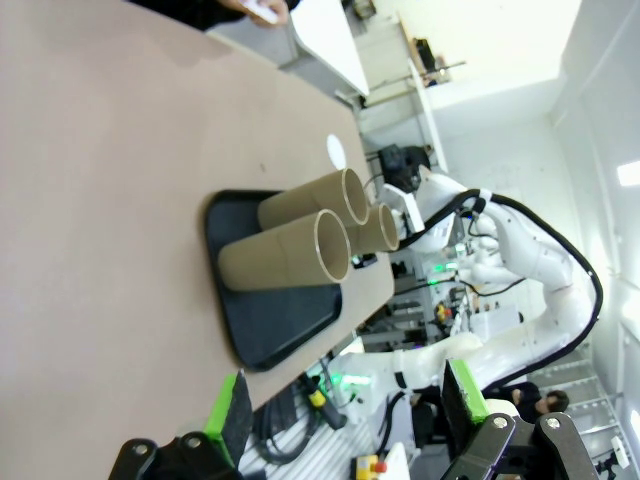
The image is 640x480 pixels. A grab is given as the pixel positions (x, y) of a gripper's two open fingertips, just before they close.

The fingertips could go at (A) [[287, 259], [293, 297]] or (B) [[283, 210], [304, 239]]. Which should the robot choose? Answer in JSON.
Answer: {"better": "B", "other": "finger_hits_object"}

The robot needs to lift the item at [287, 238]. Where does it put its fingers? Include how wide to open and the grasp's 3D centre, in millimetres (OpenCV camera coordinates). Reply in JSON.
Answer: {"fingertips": [[298, 214], [308, 291]], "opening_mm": 90, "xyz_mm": [-19, 8, 418]}

